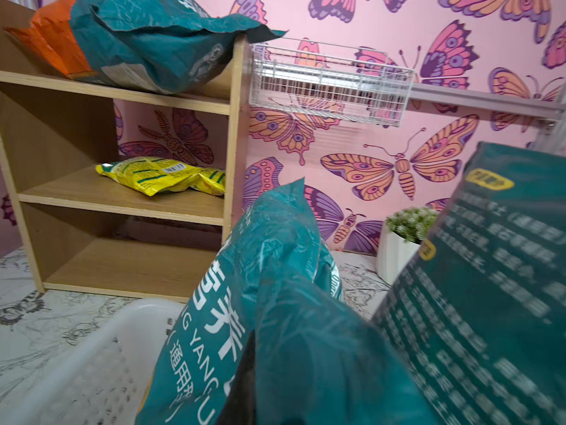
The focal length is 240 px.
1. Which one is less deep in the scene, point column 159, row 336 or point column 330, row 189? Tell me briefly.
Should be point column 159, row 336.
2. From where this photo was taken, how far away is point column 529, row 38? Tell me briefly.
About 21.0 in.
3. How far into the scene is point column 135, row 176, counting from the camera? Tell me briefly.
About 13.7 in from the camera.
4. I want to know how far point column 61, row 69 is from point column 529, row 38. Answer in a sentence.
My estimate is 34.1 in.
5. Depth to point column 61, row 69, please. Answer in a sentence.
I'd estimate 11.3 in.
